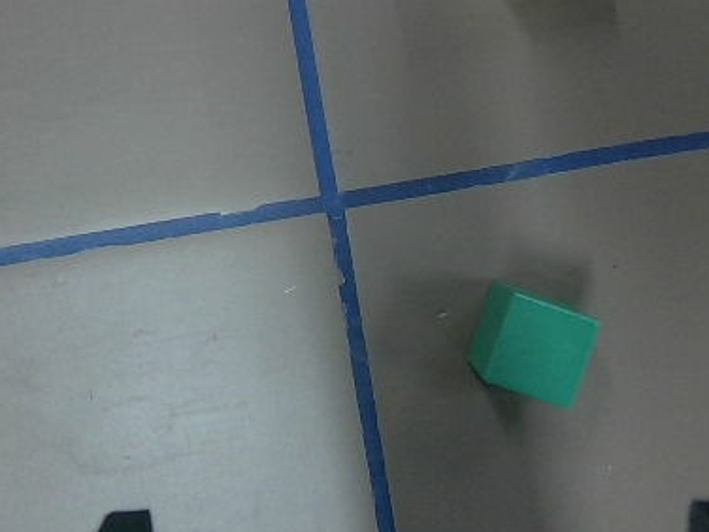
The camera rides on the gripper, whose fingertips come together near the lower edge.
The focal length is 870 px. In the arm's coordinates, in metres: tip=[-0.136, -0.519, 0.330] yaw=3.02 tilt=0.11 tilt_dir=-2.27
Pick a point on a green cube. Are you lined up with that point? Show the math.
Green cube: pixel (532, 348)
Where the gripper would land: (338, 303)
Gap right in the picture ≈ 0.097 m
Gap up in the picture ≈ -0.019 m
Picture right, in the arm's axes = (cos(yaw), sin(yaw)) = (cos(3.02), sin(3.02)) = (-0.993, 0.121)
Picture up, in the arm's axes = (-sin(yaw), cos(yaw)) = (-0.121, -0.993)
Move = gap right × picture right + gap up × picture up = 0.097 × (-0.993, 0.121) + (-0.019) × (-0.121, -0.993) = (-0.094, 0.031) m
Goal = tip + move = (-0.136, -0.519) + (-0.094, 0.031) = (-0.230, -0.488) m
Length of the move = √((-0.094)² + 0.031²) = 0.099 m
Lined up (within 0.02 m)? 0.099 ≥ 0.02, so no
